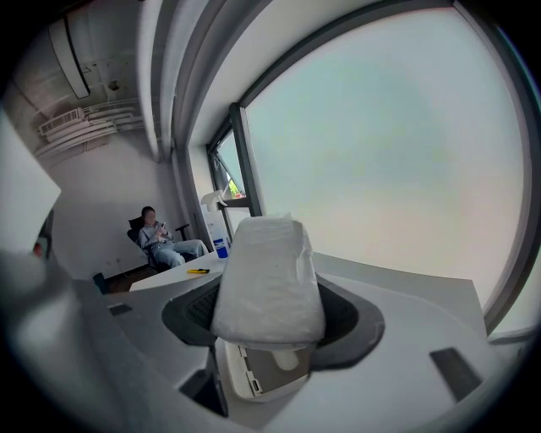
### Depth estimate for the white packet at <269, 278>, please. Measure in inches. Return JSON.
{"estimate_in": 3.1}

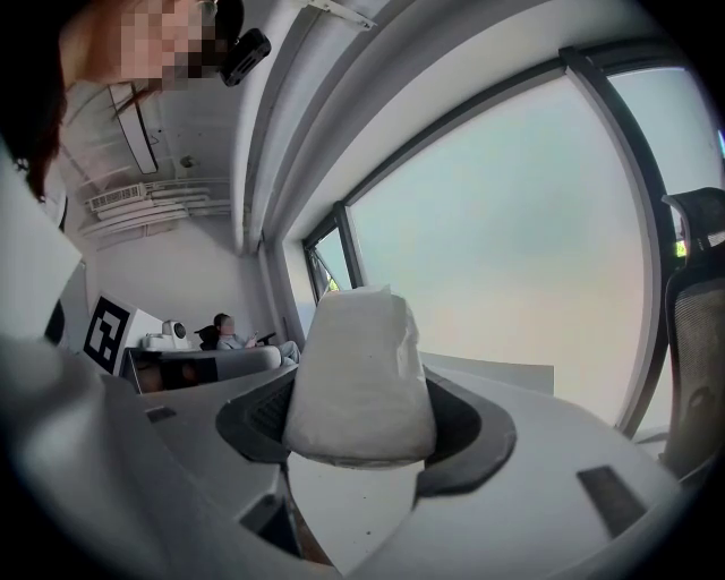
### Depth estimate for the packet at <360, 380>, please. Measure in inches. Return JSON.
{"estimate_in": 3.0}

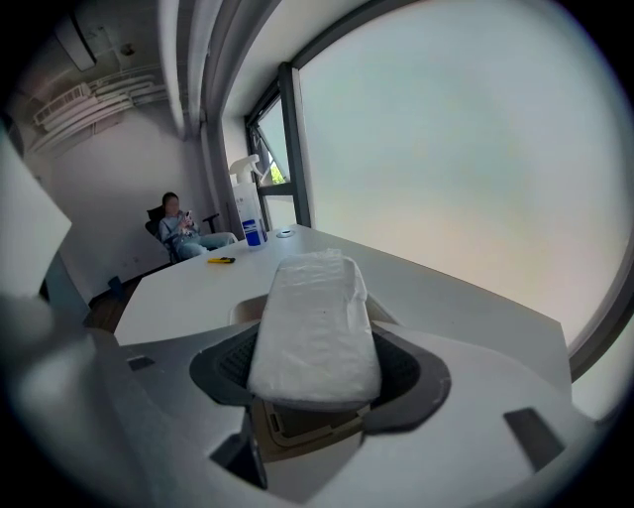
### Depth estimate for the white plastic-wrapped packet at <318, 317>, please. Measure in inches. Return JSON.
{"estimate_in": 3.0}

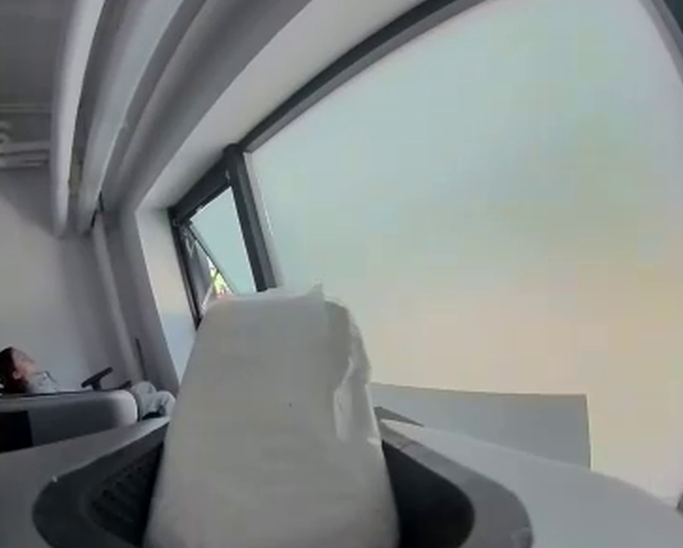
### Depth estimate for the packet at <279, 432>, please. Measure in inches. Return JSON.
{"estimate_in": 3.0}

